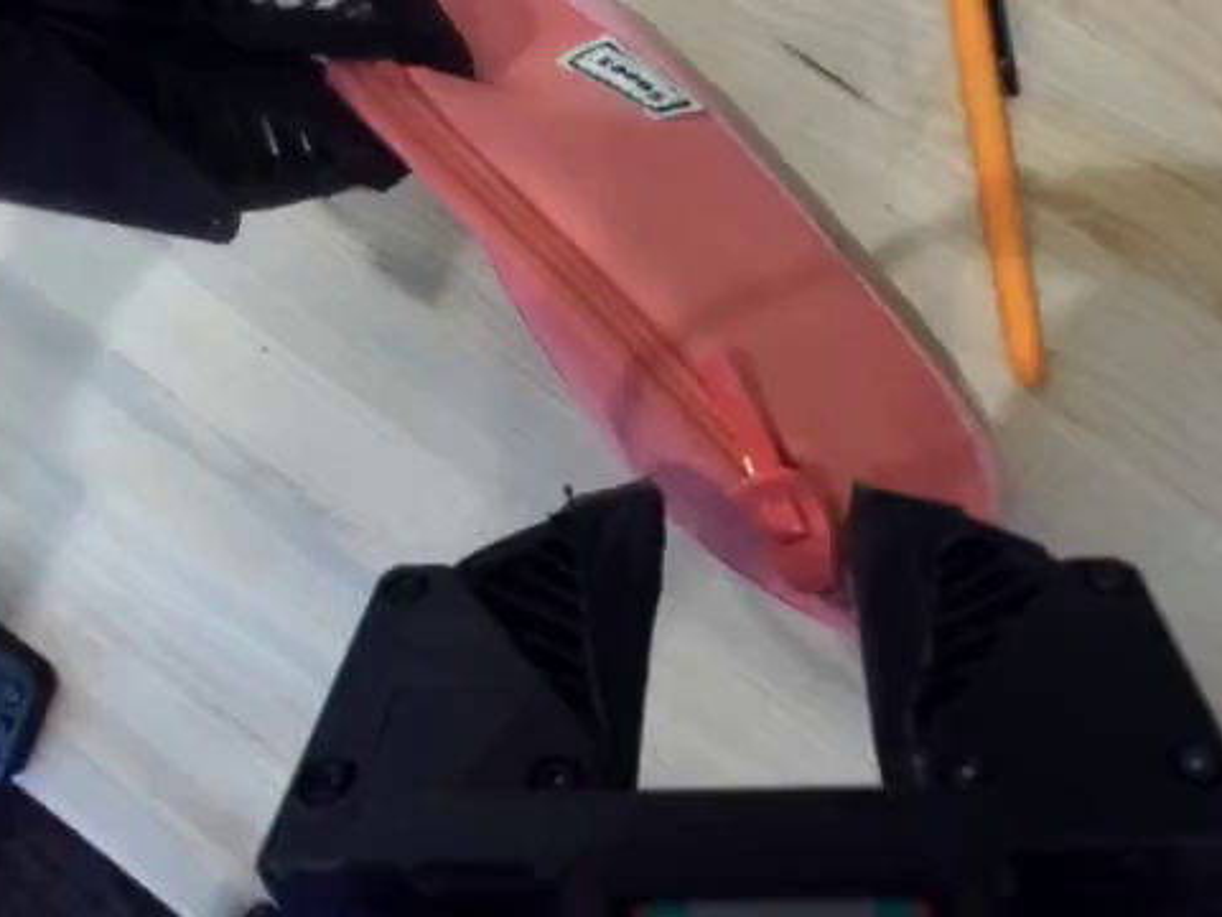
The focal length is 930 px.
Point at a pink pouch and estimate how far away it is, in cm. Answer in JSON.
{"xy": [729, 347], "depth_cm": 21.0}
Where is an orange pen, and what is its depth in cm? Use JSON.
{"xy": [983, 77], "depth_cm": 25.8}
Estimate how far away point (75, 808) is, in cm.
42.5
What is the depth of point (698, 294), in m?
0.21
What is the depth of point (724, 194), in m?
0.24
